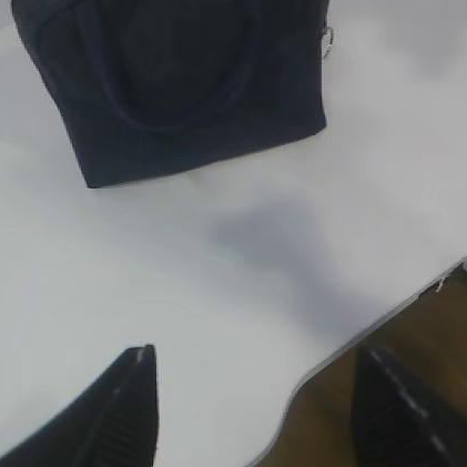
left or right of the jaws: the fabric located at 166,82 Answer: Left
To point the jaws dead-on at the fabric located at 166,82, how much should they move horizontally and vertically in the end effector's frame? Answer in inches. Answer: Left by 2.4 in, up by 1.5 in
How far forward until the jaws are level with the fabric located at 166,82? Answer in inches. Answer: 12.2 in
